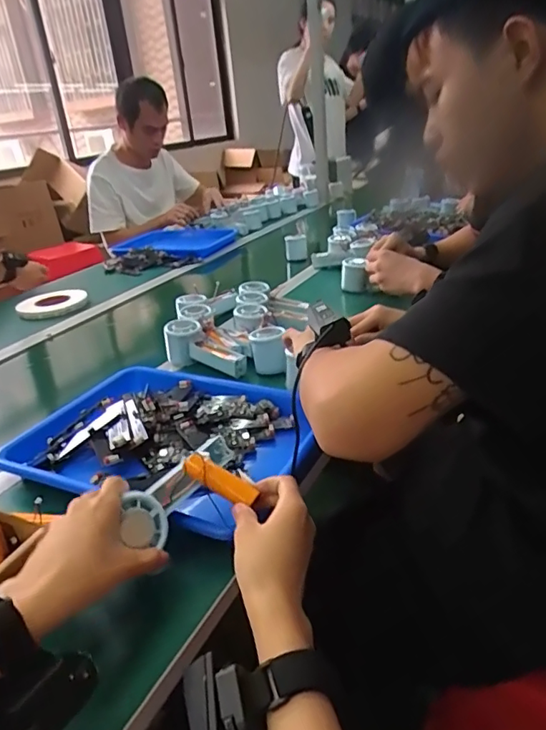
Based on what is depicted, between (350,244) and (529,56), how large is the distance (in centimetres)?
79.2

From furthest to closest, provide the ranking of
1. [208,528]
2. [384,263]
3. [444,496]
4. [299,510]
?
1. [384,263]
2. [444,496]
3. [208,528]
4. [299,510]

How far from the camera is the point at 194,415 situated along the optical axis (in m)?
0.630

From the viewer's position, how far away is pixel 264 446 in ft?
1.991

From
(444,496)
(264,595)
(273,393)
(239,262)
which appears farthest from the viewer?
(239,262)

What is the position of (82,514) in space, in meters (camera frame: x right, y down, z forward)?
(-0.138, 0.108, 0.382)

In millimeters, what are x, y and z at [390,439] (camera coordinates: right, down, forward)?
(82, 52, 370)

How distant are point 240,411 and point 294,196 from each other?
1509 millimetres

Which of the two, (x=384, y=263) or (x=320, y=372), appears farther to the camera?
(x=384, y=263)

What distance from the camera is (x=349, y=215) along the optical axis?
160.4 cm

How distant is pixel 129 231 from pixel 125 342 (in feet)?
1.382

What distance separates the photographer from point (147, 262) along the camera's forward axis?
143.7 centimetres

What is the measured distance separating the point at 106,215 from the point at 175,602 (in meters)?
1.737

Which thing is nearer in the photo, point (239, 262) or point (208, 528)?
point (208, 528)

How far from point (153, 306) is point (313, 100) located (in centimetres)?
99.9

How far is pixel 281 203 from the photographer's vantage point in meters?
1.904

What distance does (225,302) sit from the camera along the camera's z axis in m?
1.022

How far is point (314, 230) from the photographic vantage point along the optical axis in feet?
7.071

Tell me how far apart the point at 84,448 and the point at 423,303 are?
42.3cm

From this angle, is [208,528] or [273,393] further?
[273,393]

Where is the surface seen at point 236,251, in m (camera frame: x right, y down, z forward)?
(-0.111, -0.343, 1.595)

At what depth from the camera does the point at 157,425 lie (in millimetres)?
632

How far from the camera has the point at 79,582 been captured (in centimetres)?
33.4
